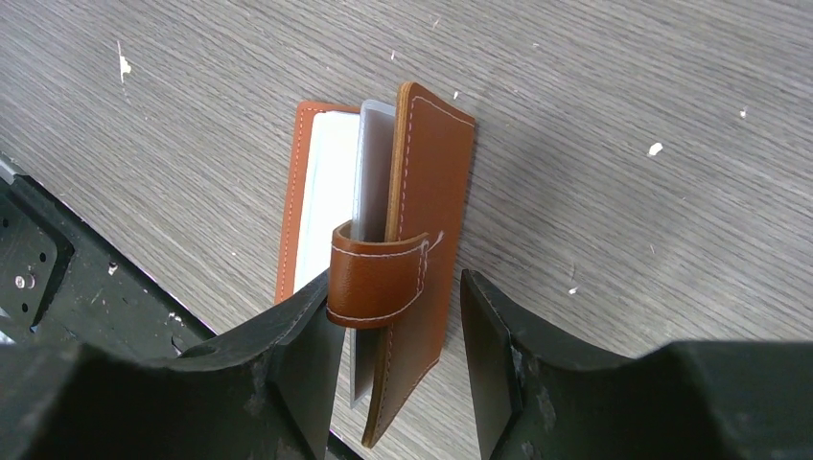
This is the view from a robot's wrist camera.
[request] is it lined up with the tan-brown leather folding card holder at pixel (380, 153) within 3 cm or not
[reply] no
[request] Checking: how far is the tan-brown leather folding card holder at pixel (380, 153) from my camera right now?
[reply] It's 11.8 cm away.
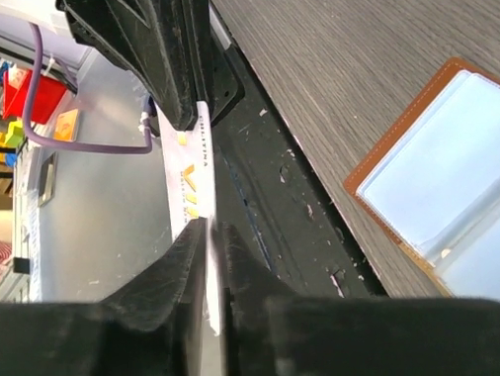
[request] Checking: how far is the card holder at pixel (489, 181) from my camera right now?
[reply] It's 21.6 cm away.
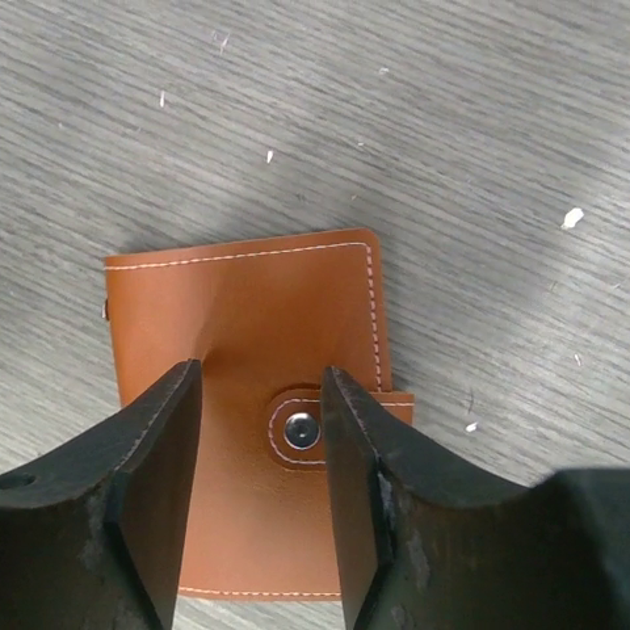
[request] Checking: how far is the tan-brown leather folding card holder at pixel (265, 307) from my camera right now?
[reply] It's 15.1 cm away.
